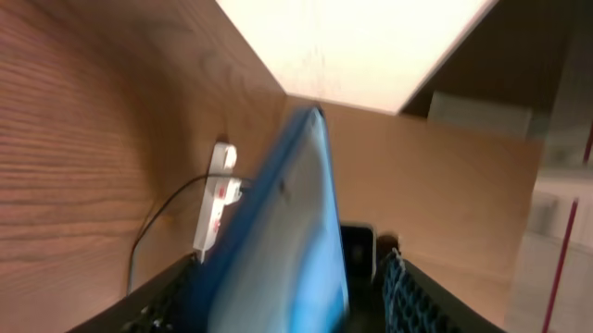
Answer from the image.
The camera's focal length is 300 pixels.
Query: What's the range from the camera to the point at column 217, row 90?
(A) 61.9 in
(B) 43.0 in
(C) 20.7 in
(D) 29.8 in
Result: (C) 20.7 in
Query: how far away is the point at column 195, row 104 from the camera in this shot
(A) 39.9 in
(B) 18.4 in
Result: (B) 18.4 in
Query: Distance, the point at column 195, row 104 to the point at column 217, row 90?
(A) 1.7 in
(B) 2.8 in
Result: (B) 2.8 in
